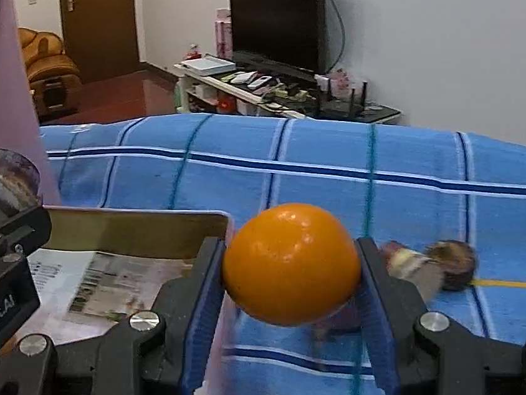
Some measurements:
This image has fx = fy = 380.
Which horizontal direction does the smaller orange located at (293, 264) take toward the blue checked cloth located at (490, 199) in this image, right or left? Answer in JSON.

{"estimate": "right"}

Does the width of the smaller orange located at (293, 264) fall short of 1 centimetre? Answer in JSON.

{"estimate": false}

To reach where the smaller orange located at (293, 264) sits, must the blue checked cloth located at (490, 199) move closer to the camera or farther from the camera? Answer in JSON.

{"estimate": "closer"}

